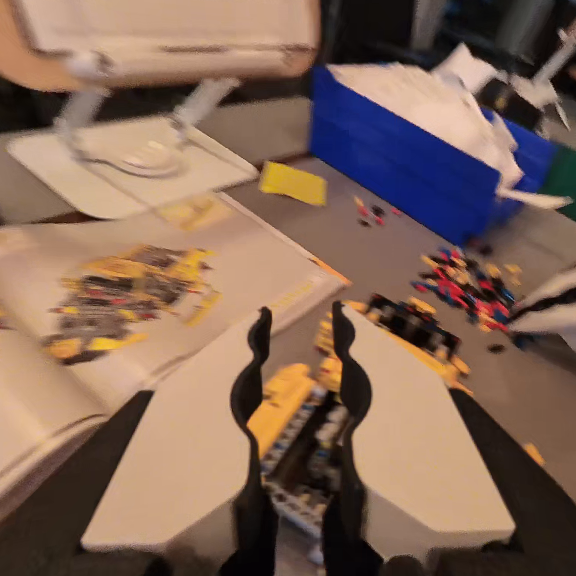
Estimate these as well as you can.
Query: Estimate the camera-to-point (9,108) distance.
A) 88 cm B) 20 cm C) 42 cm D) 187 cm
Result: D)
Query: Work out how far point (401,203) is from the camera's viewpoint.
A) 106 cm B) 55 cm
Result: B)
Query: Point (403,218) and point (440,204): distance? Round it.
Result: 5 cm
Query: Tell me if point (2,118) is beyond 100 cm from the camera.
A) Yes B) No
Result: A)
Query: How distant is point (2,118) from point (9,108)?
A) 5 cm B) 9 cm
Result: A)
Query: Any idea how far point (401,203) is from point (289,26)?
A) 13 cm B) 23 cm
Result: B)
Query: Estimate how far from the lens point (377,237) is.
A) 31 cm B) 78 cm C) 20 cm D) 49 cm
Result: D)
